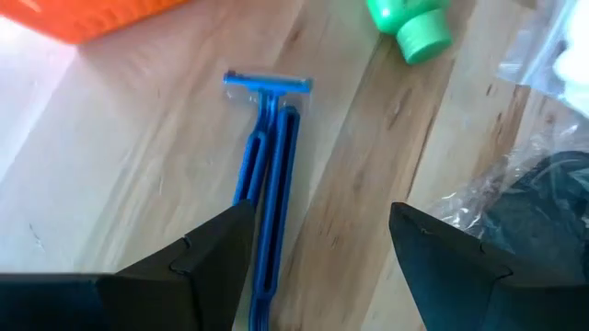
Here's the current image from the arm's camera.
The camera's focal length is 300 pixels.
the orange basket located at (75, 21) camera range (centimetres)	12.6
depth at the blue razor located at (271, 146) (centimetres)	13.8
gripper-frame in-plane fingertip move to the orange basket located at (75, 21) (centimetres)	10.5 to the left, 7.1 up
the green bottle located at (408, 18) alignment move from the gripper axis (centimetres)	4.2 to the right, 7.4 up
